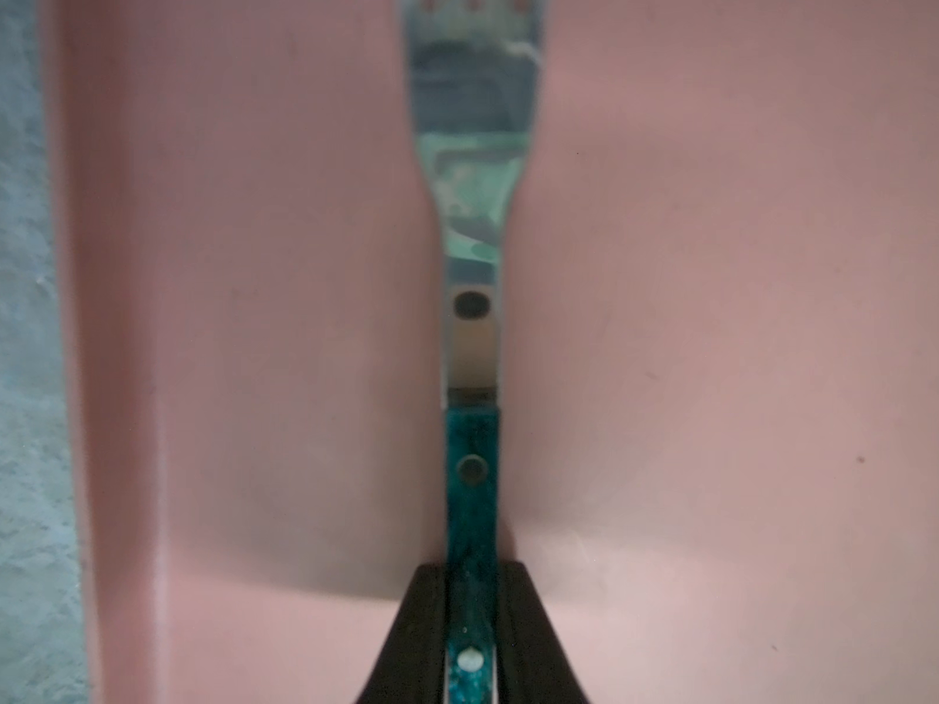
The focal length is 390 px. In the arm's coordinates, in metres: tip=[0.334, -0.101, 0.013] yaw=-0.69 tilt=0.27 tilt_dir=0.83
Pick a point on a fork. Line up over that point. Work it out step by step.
Fork: pixel (470, 475)
Spot straight below the gripper: (471, 578)
Error right in the picture ≈ 0.000 m
Error up in the picture ≈ 0.028 m
Picture right, in the arm's axes = (cos(yaw), sin(yaw)) = (cos(-0.69), sin(-0.69)) = (0.771, -0.637)
Picture up, in the arm's axes = (-sin(yaw), cos(yaw)) = (0.637, 0.771)
Move = error right × picture right + error up × picture up = 0.000 × (0.771, -0.637) + 0.028 × (0.637, 0.771) = (0.018, 0.022) m
Goal = tip + move = (0.334, -0.101) + (0.018, 0.022) = (0.352, -0.079) m
Distance to move = √(0.018² + 0.022²) = 0.028 m
Lined up before moving (within 0.02 m)? 0.028 ≥ 0.02, so no
